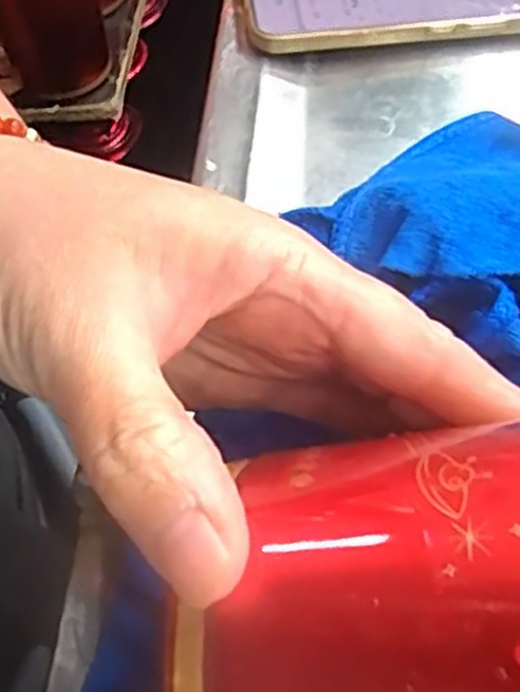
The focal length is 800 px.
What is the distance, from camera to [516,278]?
0.23m

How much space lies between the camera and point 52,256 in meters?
0.17

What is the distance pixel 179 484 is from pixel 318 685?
0.04 metres

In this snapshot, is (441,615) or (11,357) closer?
(441,615)

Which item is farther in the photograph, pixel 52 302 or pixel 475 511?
pixel 52 302

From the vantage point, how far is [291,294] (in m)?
0.17

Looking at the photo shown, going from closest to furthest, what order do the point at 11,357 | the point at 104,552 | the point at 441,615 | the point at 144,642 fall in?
1. the point at 441,615
2. the point at 11,357
3. the point at 144,642
4. the point at 104,552

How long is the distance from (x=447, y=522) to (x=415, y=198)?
156mm

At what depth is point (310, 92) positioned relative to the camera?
360 mm

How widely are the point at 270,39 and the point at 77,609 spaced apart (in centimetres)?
26.4

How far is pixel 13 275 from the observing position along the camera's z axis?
0.542ft

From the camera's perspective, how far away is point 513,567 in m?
0.12

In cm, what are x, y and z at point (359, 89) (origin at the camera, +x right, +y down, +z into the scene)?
(4.6, -11.8, 36.2)

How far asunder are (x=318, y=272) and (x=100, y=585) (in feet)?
0.36

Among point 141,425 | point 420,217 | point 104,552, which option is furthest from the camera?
point 420,217

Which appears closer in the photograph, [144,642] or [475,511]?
[475,511]

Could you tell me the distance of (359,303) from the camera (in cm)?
17.5

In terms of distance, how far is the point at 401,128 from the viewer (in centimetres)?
34.4

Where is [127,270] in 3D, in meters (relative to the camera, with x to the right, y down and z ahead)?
(-0.028, -0.016, 0.167)

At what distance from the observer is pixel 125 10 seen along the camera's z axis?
2.262 feet

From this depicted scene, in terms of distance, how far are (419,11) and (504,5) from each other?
0.04 metres

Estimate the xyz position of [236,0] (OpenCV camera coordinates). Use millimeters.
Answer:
(-12, -174, 393)

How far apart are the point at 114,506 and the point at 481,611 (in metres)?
0.06
